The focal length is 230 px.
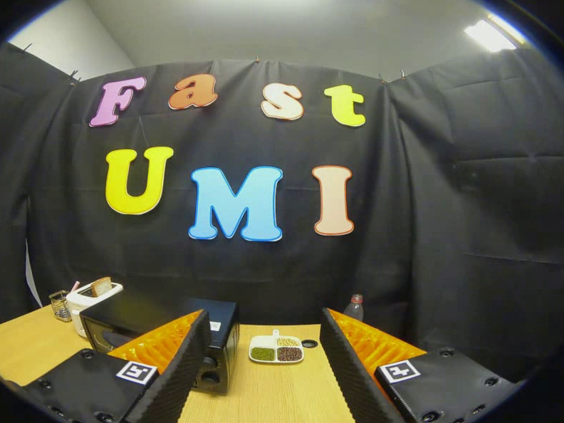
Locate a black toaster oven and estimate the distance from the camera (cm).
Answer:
(219,342), 33.9 cm

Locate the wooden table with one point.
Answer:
(271,407)

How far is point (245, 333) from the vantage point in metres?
0.633

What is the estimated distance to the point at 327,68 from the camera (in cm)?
103.2

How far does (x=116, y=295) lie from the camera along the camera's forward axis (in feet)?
1.505

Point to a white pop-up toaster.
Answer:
(93, 300)

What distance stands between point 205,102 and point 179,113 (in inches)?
4.96

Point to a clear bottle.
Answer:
[354, 307]

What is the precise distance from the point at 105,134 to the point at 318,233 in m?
1.083

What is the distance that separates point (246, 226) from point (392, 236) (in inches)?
22.30

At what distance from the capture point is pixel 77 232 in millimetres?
719

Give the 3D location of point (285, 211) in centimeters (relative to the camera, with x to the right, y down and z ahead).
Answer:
(1.2, -0.2, 87.5)

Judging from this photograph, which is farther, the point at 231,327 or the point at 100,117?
the point at 100,117

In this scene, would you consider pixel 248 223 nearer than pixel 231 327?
No

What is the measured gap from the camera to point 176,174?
83.6 cm

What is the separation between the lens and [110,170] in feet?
2.585

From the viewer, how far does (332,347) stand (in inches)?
4.36

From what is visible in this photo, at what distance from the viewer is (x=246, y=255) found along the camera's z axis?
83.3 centimetres

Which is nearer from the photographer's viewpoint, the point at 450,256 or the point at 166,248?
the point at 450,256

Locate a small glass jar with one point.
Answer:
(58, 304)

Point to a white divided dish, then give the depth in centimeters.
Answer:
(277, 350), 52.9 centimeters

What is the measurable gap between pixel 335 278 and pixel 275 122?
772 millimetres

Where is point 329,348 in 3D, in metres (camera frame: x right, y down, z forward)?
(0.030, 0.093, 0.115)
